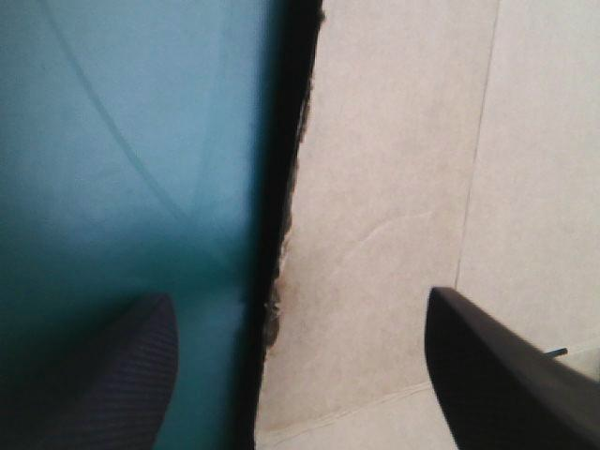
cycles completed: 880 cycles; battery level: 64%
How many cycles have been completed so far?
880 cycles have been completed.
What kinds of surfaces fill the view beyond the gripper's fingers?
A smooth teal surface is on the left, and tan cardboard is on the right.
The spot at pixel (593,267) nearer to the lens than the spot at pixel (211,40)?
Nope.
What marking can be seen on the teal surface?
A thin, darker diagonal line runs across it.
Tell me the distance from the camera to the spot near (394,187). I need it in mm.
183 mm.
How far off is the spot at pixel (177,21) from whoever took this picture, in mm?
122 mm.
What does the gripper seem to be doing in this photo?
The gripper seems to be hovering open near the edge of a piece of cardboard, perhaps about to handle it.
